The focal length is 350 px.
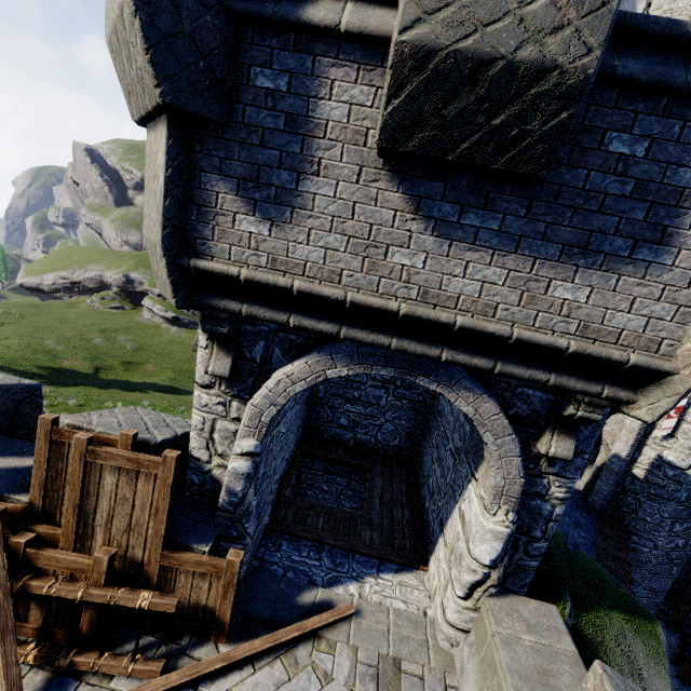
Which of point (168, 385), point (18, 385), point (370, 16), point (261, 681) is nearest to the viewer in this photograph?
point (370, 16)

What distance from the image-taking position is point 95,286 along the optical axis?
5781cm

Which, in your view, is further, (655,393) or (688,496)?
(688,496)

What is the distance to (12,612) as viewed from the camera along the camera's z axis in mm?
3531

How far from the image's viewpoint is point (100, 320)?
4819 cm

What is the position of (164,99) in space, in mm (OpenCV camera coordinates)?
(-1448, -1966, 2766)

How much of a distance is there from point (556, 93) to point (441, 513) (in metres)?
5.87

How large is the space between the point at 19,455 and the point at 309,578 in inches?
182

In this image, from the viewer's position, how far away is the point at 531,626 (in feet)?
13.4

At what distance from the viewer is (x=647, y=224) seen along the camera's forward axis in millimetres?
2908

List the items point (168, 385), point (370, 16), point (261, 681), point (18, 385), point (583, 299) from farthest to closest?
point (168, 385) > point (18, 385) > point (261, 681) > point (583, 299) > point (370, 16)

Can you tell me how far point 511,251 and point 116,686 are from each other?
19.5 feet

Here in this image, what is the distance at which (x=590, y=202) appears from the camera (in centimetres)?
292

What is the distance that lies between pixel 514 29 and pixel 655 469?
17929 mm

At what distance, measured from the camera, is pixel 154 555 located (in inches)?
159

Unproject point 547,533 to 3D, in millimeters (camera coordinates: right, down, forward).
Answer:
(2559, 2381, 4367)

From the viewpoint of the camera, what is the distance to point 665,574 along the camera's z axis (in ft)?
50.3

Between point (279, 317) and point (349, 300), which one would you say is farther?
point (279, 317)

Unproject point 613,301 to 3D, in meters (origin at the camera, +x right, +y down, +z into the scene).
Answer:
(2.40, -0.39, 3.10)

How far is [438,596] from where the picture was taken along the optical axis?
4980 mm

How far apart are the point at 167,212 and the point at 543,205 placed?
133 inches

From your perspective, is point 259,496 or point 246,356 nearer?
point 246,356

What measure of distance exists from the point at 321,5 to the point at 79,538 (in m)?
5.96
